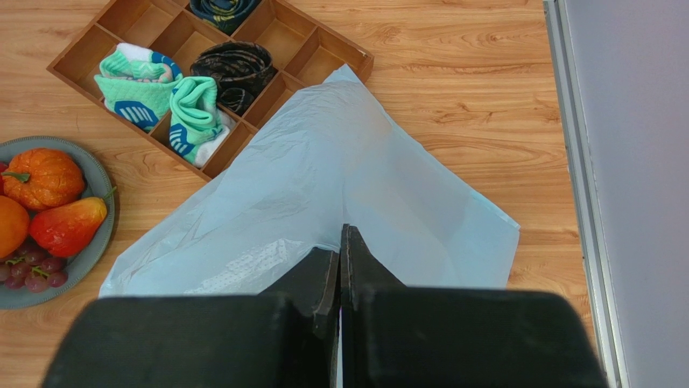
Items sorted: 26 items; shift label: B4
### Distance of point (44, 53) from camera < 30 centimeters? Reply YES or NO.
NO

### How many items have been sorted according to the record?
The record states that 26 items have been sorted.

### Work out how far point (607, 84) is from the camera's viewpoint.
49.5 centimeters

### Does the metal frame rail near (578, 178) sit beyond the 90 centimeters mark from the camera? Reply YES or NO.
NO

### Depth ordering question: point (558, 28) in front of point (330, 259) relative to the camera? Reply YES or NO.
NO

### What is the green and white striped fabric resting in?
A wooden compartment tray

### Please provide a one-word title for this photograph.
Tabletop

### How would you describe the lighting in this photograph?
Bright and fairly even

